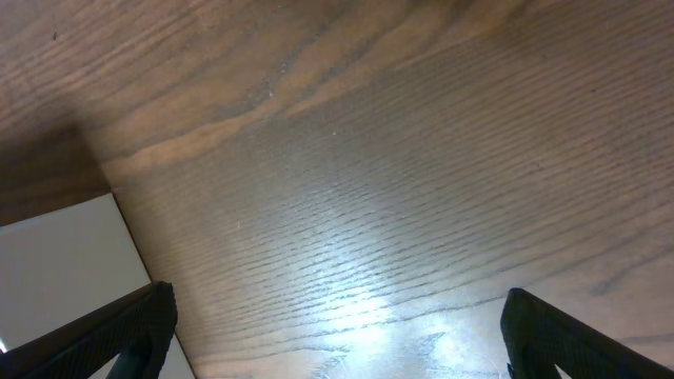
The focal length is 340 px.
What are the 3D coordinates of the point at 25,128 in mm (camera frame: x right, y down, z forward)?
(-239, -46, 263)

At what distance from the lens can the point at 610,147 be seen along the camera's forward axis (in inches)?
7.59

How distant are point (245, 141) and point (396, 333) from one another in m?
0.173

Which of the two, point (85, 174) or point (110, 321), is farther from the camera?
point (85, 174)

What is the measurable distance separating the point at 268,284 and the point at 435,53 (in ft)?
0.640

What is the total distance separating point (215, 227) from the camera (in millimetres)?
254

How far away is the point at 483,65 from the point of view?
7.63 inches

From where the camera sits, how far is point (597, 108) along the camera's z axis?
18.9 centimetres

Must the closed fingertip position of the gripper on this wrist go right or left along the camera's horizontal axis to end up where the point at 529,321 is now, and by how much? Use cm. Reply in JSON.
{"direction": "right", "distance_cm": 4.7}

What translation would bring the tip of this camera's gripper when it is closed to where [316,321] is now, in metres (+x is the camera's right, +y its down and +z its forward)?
(-0.013, 0.066, 0.162)

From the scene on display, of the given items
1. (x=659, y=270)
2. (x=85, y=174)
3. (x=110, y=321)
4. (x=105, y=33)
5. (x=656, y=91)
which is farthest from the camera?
(x=85, y=174)

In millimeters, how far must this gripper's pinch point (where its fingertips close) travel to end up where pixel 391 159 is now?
138

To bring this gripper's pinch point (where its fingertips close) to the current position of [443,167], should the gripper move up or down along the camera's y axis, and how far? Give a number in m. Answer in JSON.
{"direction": "up", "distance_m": 0.047}

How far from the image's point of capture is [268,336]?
0.269 m

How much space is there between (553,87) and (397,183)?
0.103 m

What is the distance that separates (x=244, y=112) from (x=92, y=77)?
11.8 cm

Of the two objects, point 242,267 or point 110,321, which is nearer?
point 110,321

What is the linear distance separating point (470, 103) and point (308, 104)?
0.098m

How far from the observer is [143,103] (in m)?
0.239

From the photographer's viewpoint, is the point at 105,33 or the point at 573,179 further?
the point at 105,33

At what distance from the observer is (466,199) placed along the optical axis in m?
0.215

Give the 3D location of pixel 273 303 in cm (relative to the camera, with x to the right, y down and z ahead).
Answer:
(-4.6, 8.8, 26.0)

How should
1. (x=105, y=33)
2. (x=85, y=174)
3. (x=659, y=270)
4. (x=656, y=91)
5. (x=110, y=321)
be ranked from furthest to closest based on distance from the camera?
1. (x=85, y=174)
2. (x=105, y=33)
3. (x=659, y=270)
4. (x=656, y=91)
5. (x=110, y=321)

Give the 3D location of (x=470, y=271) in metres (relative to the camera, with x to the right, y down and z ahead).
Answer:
(0.090, 0.055, 0.226)

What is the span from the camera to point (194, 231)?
0.846 feet

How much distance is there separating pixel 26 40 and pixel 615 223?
0.411 meters

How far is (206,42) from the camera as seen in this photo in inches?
8.68
